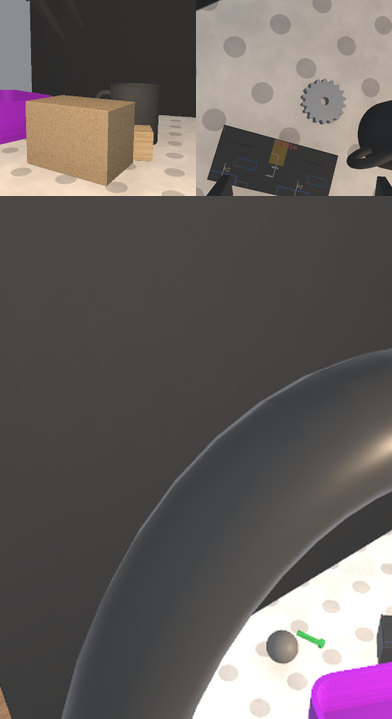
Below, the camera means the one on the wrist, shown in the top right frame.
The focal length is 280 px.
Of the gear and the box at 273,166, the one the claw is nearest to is the box.
